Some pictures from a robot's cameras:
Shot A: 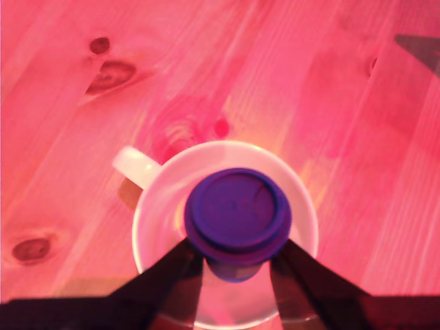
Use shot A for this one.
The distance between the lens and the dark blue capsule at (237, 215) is 8.9 cm.
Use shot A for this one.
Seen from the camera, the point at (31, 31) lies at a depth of 22.8 cm.
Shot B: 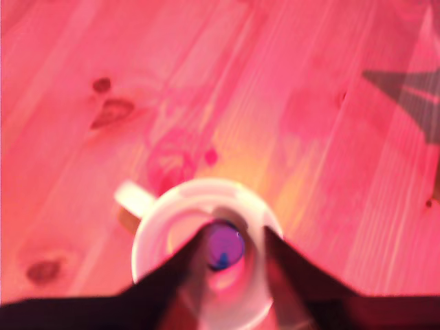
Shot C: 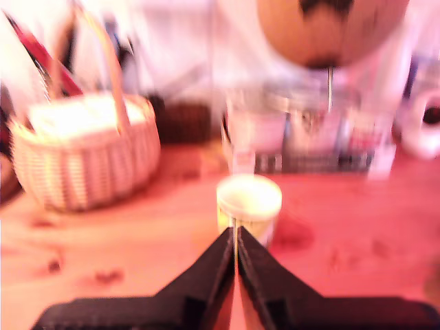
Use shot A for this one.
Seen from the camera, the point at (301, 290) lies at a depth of 8.2 cm.
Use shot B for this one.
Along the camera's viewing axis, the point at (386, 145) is 27.5 cm out.
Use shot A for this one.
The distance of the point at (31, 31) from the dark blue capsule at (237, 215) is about 23.1 cm.
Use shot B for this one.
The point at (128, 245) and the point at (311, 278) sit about 18.2 cm from each other.
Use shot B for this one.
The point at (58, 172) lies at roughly 24.2 cm from the camera.
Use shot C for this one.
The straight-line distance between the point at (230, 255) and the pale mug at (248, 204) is 33.5 cm.
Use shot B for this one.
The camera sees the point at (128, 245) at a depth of 23.6 cm.
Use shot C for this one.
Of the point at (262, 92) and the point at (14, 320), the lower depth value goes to the point at (14, 320).
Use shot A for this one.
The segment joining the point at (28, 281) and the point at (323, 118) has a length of 23.1 cm.
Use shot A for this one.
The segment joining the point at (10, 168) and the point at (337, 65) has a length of 24.9 cm.
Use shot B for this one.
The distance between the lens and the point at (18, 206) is 23.4 cm.
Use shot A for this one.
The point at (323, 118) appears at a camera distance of 23.5 cm.
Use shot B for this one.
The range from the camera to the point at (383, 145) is 27.5 cm.
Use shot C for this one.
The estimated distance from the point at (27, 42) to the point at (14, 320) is 48.5 cm.
